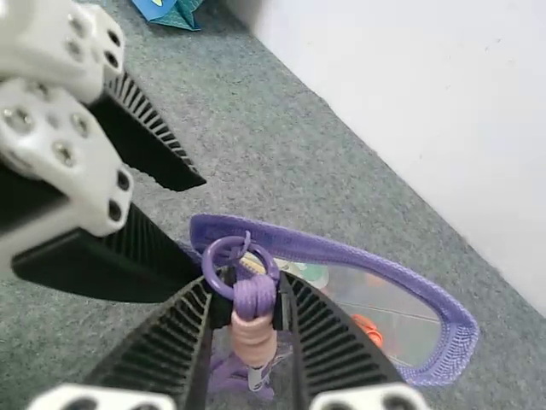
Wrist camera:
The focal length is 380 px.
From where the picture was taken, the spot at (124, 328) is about 29.2 centimetres away.
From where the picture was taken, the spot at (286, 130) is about 49.5 centimetres away.
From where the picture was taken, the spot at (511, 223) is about 44.7 centimetres away.
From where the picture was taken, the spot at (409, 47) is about 45.0 centimetres away.
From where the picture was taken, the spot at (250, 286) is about 11.5 centimetres away.
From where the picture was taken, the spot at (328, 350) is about 9.1 centimetres away.
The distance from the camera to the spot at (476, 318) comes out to 41.6 centimetres.
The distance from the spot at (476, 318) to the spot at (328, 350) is 39.2 centimetres.
